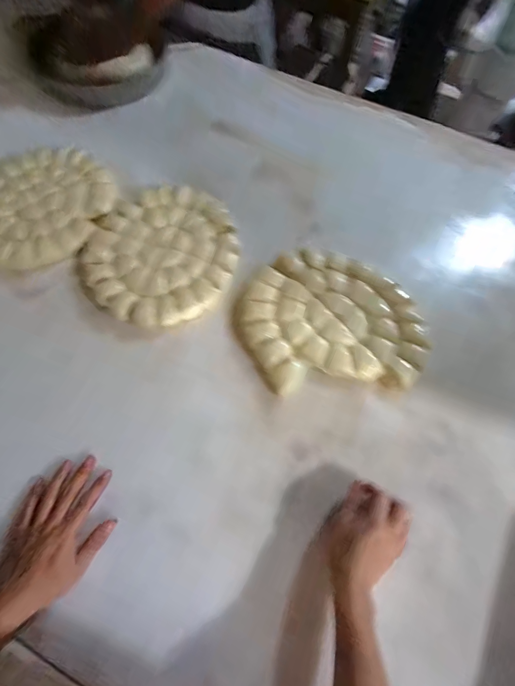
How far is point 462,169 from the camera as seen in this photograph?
72.0 cm

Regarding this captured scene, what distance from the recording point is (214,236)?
604 millimetres

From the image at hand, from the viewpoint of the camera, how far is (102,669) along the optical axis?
37.8 centimetres

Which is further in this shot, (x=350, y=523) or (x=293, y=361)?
(x=293, y=361)

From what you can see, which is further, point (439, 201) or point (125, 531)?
point (439, 201)

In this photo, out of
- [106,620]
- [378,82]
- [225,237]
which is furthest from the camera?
[378,82]

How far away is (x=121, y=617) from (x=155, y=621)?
1.61 inches

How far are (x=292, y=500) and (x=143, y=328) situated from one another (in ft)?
1.109

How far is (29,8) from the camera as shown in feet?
2.780

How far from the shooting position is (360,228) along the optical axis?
0.665 m

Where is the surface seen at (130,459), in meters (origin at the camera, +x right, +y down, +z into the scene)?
(-0.179, 0.165, 0.473)

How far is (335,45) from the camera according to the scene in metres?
1.555

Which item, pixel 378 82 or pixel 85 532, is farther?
pixel 378 82

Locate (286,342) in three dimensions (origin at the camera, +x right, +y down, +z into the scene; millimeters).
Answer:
(45, 0, 524)

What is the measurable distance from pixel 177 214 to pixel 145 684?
0.665 m

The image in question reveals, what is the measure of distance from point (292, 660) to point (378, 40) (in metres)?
2.677

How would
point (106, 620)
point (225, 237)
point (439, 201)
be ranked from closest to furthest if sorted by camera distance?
point (106, 620)
point (225, 237)
point (439, 201)

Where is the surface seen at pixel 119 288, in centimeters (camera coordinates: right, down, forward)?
(-22.7, -8.9, 55.0)

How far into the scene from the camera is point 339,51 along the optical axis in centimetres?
152.7

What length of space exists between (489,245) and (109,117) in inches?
33.32

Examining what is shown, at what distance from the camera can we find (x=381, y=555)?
0.383 m

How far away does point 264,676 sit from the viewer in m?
0.376

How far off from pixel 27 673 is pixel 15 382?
0.546 m
